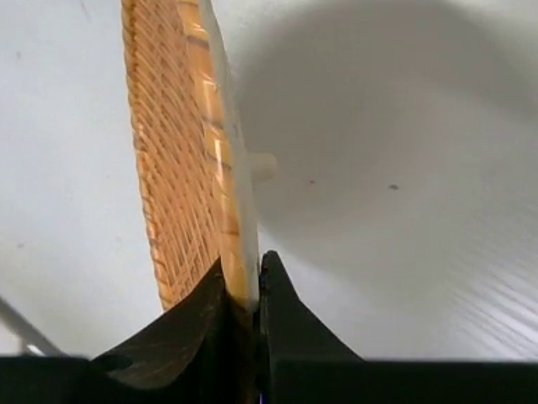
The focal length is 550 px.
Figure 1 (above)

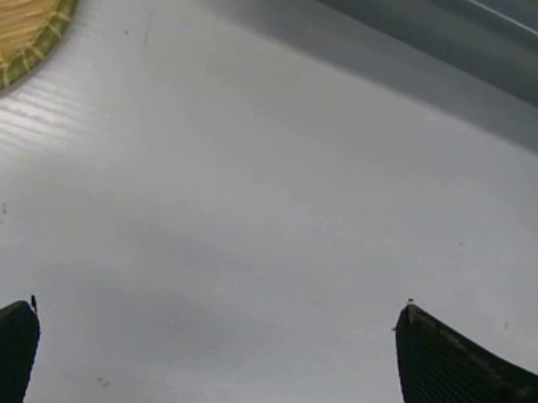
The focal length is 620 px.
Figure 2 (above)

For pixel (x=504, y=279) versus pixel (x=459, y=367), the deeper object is pixel (x=504, y=279).
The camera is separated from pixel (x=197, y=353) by 39.8cm.
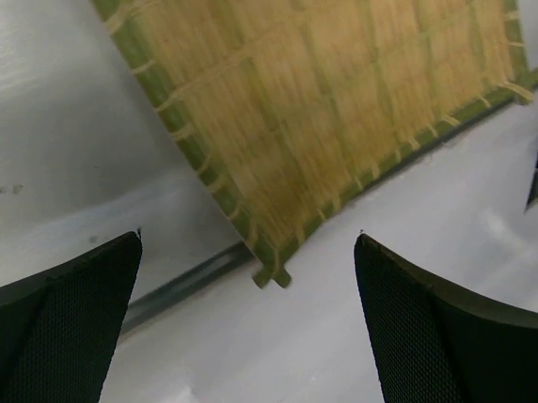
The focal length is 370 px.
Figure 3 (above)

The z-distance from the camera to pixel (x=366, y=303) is 13.0cm.
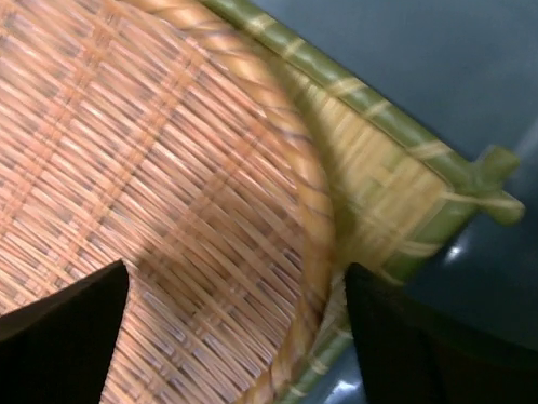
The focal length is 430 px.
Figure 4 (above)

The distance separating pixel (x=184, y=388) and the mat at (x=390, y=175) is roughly 11.4cm.
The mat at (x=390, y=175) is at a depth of 14.2cm.
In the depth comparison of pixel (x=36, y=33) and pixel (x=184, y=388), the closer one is pixel (x=36, y=33).
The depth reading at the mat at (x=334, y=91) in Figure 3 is 19.3cm.
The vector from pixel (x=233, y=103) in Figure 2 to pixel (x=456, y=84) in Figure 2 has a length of 16.6cm.
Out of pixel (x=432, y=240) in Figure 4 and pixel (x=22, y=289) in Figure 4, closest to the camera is pixel (x=432, y=240) in Figure 4.
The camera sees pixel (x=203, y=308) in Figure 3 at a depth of 21.7cm.
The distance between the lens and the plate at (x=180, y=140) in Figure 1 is 18.6cm.
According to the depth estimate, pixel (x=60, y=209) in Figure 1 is 37.4cm from the camera.
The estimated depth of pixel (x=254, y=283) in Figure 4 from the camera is 15.4cm.
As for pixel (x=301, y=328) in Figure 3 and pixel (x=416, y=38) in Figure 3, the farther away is pixel (x=301, y=328) in Figure 3.
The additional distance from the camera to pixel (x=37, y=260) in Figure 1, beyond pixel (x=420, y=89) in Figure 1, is 16.9cm.
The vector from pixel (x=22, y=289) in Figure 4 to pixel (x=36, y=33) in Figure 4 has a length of 9.8cm.
